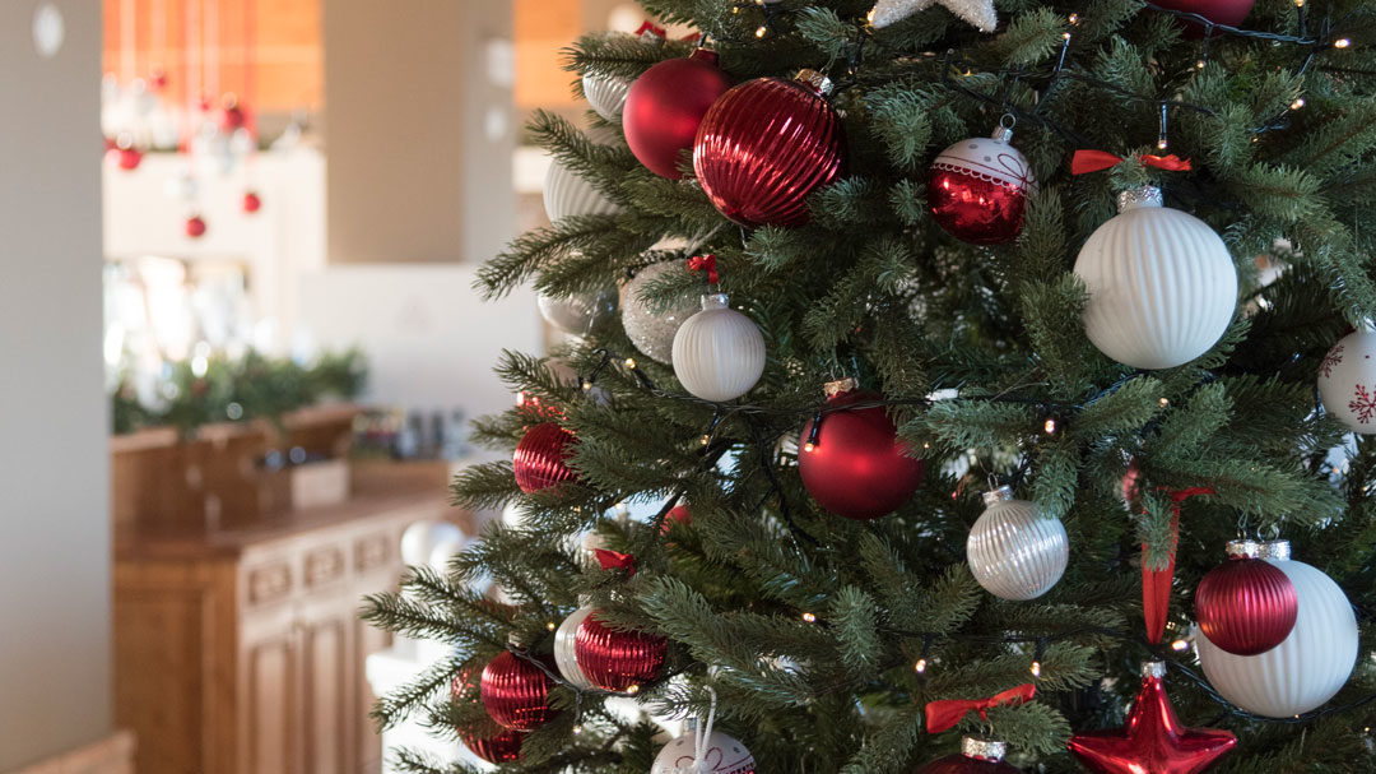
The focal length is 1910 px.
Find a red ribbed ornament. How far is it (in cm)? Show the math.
Position in the image: (770, 149)
Opposite edges: (719, 209), (826, 82)
Size in the image = √((826 − 719)² + (209 − 82)²) = 166 px
Physical size ≈ 8.9 cm
Depth = focal length × physical size ÷ size in the image = 1910 × 8.9 ÷ 166 = 102.4 cm
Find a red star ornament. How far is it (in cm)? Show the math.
Position in the image: (1152, 737)
Opposite edges: (1067, 745), (1236, 737)
Size in the image = √((1236 − 1067)² + (745 − 737)²) = 169 px
Physical size ≈ 8.8 cm
Depth = focal length × physical size ÷ size in the image = 1910 × 8.8 ÷ 169 = 99.5 cm
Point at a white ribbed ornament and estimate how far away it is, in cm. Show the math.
Position in the image: (1156, 284)
Opposite edges: (1138, 189), (1171, 366)
Size in the image = √((1171 − 1138)² + (366 − 189)²) = 180 px
Physical size ≈ 8.9 cm
Depth = focal length × physical size ÷ size in the image = 1910 × 8.9 ÷ 180 = 94.4 cm
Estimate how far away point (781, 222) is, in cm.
104.2
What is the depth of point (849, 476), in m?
1.036
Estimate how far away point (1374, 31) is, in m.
1.047
